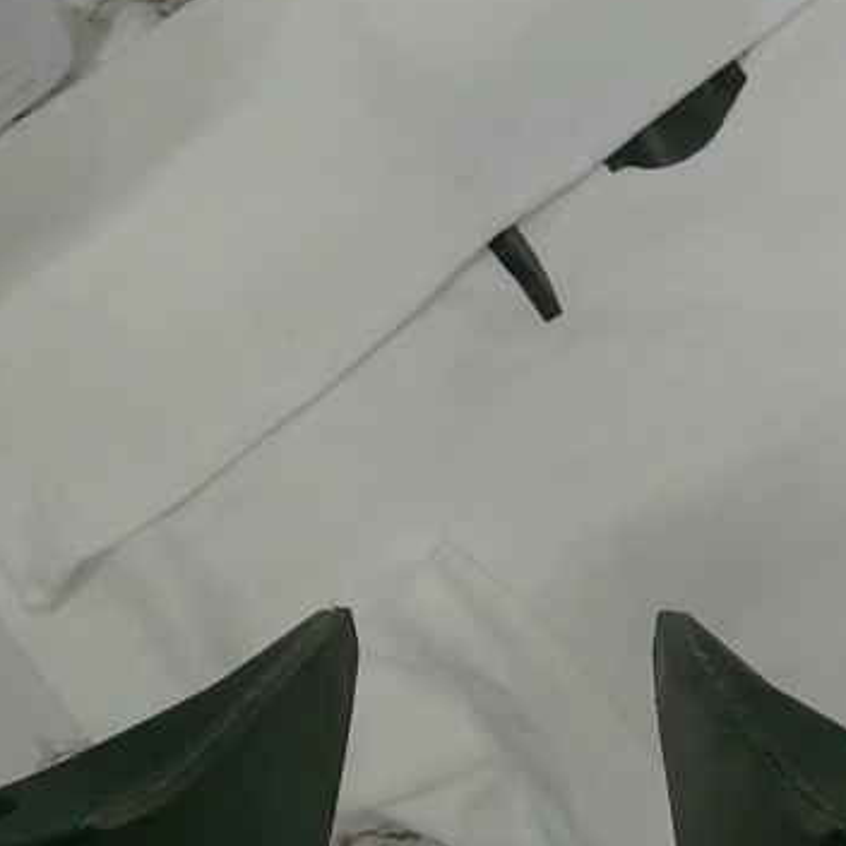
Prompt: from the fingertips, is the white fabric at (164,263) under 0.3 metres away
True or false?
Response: True.

